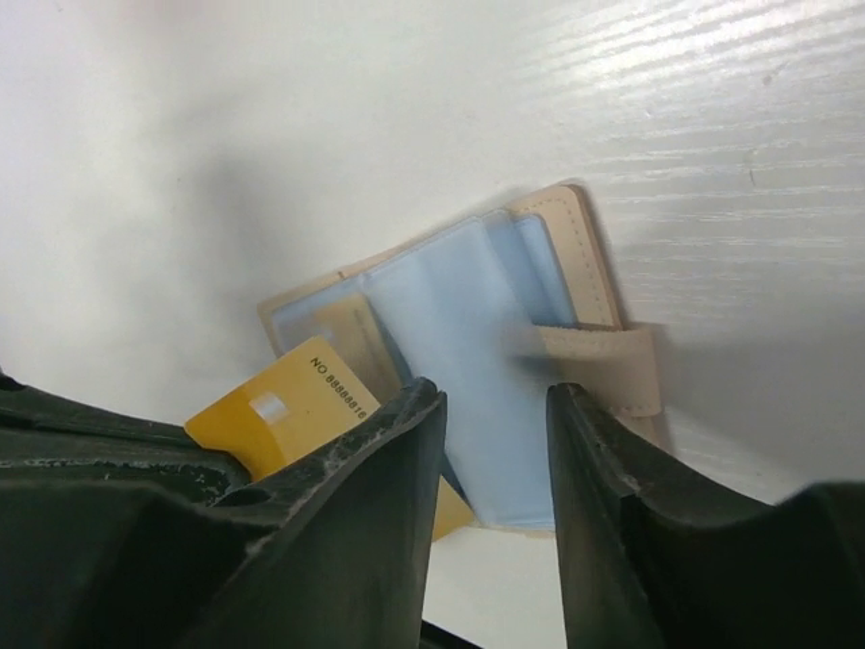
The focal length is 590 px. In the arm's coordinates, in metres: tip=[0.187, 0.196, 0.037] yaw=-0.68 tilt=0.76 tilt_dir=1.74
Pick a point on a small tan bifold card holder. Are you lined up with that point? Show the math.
Small tan bifold card holder: pixel (498, 280)
Going straight down, the gripper lands at: (541, 361)
Offset right in the image ≈ -0.017 m
Offset up in the image ≈ 0.020 m
Image right, in the arm's axes = (cos(yaw), sin(yaw)) = (cos(-0.68), sin(-0.68)) = (0.778, -0.629)
Image up, in the arm's axes = (-sin(yaw), cos(yaw)) = (0.629, 0.778)
Move = offset right * image right + offset up * image up = -0.017 * (0.778, -0.629) + 0.020 * (0.629, 0.778) = (-0.001, 0.026) m
Target = tip + move = (0.187, 0.196) + (-0.001, 0.026) = (0.186, 0.222) m
Length of the move = sqrt((-0.001)^2 + 0.026^2) = 0.026 m
Lined up (within 0.02 m)? 0.026 >= 0.02, so no
